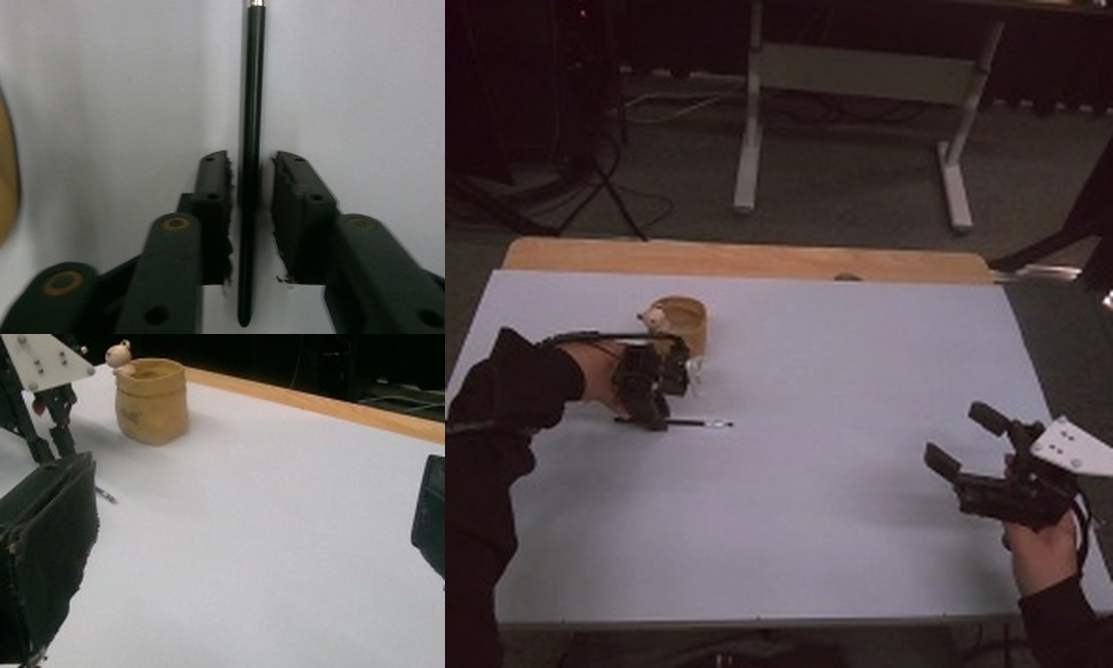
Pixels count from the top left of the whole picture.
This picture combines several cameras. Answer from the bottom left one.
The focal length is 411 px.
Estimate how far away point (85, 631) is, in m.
0.248
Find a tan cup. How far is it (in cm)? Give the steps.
Pixel: (151, 400)
Opposite edges: (116, 401), (185, 401)
Apparent size = 185 - 116 = 69 px
Real size: about 7.6 cm
Distance = focal length * real size / apparent size = 411 * 7.6 / 69 = 45.3 cm
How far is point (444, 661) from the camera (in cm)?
21.6
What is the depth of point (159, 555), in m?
0.300
